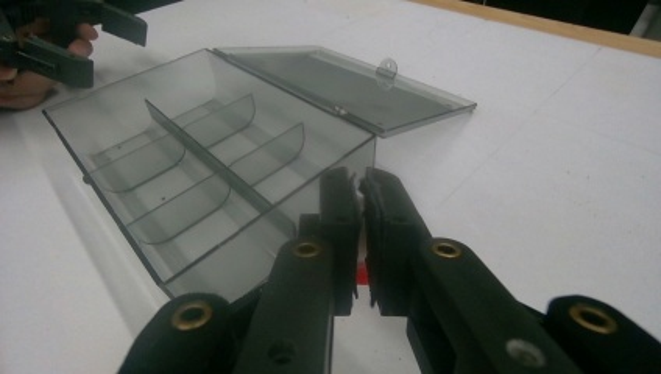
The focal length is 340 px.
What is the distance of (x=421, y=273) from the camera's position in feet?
0.223

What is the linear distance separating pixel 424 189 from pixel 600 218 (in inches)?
3.77

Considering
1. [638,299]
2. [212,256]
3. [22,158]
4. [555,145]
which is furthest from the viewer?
[22,158]

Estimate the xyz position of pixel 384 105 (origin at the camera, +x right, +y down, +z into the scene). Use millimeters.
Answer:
(44, -66, 276)

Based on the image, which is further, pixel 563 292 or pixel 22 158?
pixel 22 158

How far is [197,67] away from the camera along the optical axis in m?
0.276

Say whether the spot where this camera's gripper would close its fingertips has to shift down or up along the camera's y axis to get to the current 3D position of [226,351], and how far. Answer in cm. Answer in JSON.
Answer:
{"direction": "down", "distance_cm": 2.1}

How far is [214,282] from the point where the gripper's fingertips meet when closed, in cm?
7.4

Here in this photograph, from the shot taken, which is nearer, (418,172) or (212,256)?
(212,256)

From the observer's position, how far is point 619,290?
0.157m

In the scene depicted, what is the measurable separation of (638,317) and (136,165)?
0.296m

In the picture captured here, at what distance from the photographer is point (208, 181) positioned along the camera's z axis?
222 millimetres

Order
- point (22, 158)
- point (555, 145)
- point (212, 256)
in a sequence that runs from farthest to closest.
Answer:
point (22, 158)
point (555, 145)
point (212, 256)

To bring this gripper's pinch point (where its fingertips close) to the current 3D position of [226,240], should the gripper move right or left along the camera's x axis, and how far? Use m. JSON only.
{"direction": "left", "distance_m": 0.050}

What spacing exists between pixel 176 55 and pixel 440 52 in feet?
0.928

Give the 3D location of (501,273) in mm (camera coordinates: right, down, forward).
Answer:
(84, 43, 166)

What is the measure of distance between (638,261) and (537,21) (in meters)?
0.378

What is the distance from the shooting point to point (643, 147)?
0.743 ft

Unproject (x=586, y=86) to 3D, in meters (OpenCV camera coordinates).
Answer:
(0.217, -0.085, 0.283)

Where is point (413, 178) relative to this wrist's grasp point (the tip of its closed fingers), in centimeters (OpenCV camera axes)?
(4.5, -1.2, 10.4)

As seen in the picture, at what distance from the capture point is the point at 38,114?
30.3cm

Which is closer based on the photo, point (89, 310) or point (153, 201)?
point (89, 310)

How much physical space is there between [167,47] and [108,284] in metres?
0.312

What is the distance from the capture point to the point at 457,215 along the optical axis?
19.3 centimetres

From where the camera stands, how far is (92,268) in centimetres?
18.1

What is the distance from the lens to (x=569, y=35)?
390 millimetres

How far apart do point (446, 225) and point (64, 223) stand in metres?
0.229
